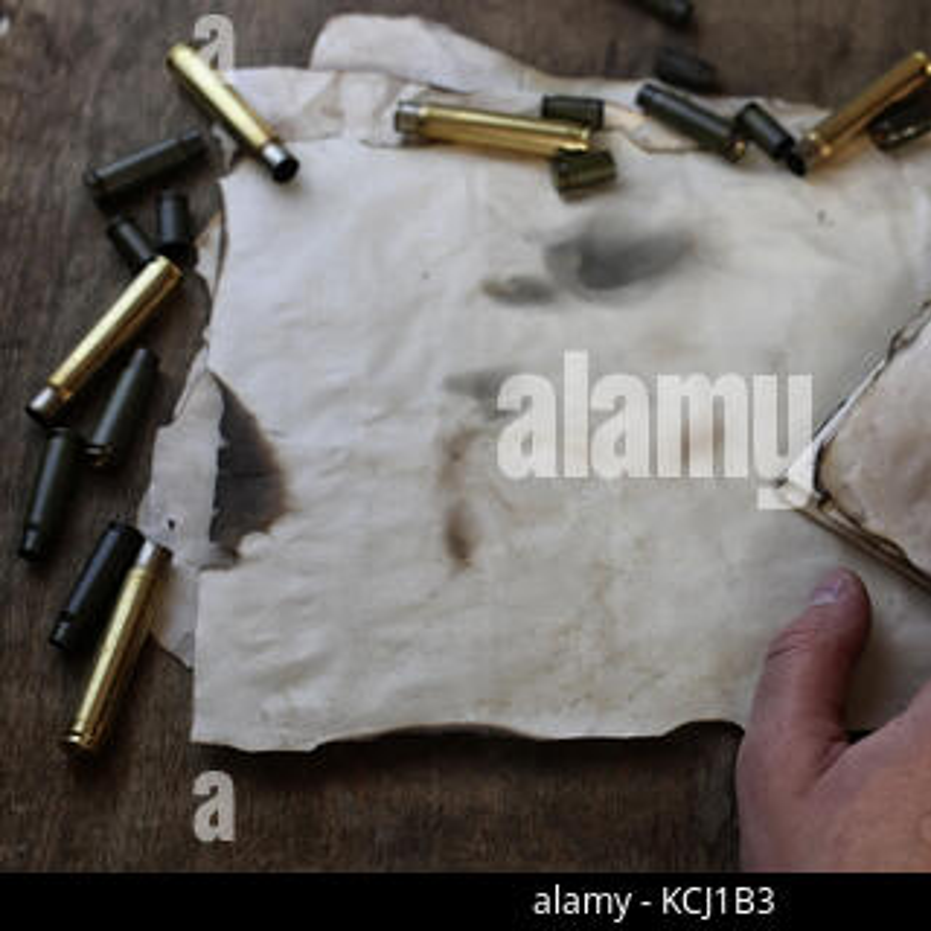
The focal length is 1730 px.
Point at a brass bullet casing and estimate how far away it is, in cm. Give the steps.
Pixel: (117, 650)
Endpoints: (80, 752), (158, 545)
Apparent span = sqrt((158 - 80)^2 + (752 - 545)^2) = 221 px
True span: about 6.0 cm
Depth = focal length * true span / apparent span = 1730 * 6.0 / 221 = 47.0 cm
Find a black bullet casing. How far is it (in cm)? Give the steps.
Pixel: (97, 589)
Endpoints: (65, 650), (129, 528)
Apparent span = sqrt((129 - 65)^2 + (650 - 528)^2) = 138 px
True span: about 3.8 cm
Depth = focal length * true span / apparent span = 1730 * 3.8 / 138 = 47.6 cm
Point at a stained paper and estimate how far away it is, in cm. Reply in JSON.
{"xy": [426, 376], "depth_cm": 49.5}
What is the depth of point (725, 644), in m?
0.474
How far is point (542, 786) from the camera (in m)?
0.467
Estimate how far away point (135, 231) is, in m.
0.507
